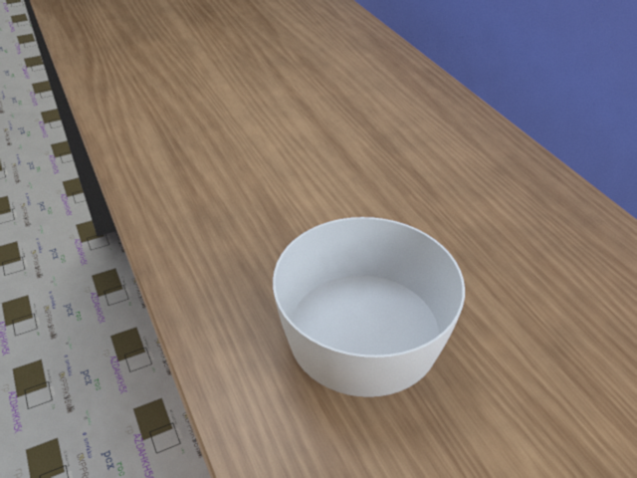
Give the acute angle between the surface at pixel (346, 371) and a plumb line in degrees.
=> 9°
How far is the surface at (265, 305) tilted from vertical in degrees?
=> 90°
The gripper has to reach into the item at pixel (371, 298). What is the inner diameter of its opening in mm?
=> 155 mm
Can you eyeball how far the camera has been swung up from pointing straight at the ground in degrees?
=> 47°
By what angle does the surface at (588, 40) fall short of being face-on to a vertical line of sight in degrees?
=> 90°
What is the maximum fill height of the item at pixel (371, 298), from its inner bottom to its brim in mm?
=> 65 mm
